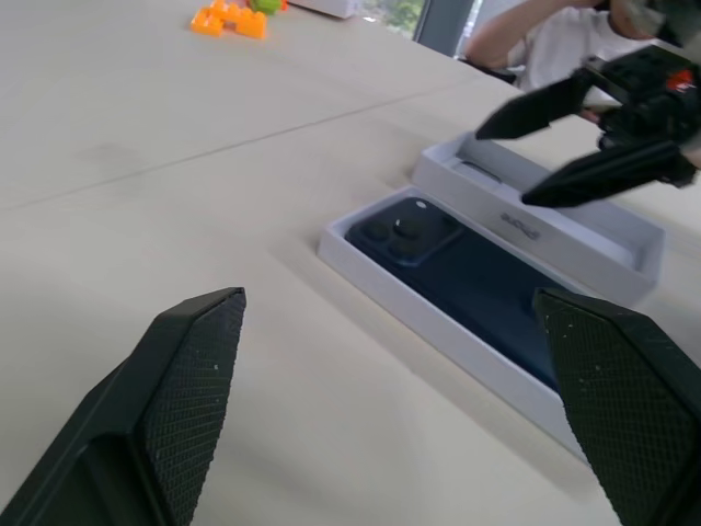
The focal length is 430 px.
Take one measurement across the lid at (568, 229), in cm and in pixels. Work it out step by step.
Real span ~ 16.8 cm
Edge pixels: (422, 155), (657, 274)
Apparent span = sqrt((657 - 422)**2 + (274 - 155)**2) = 263 px
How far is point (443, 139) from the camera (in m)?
0.395
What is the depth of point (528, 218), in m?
0.278
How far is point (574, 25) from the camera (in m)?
0.928
